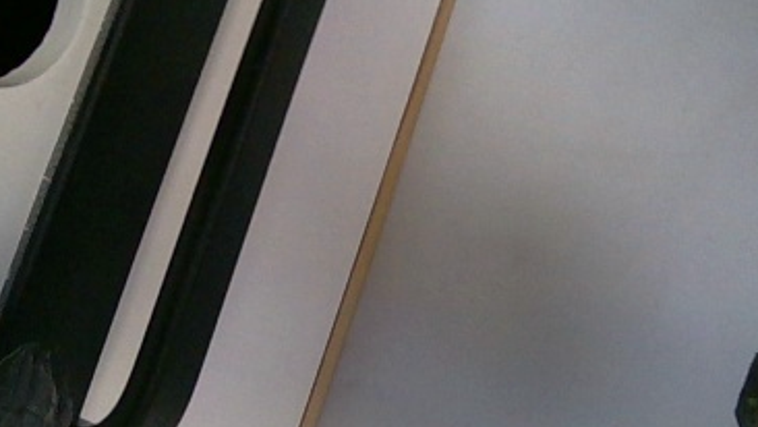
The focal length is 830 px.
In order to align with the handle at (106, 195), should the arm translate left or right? Left.
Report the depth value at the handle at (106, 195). Approx. 16.2 centimeters.
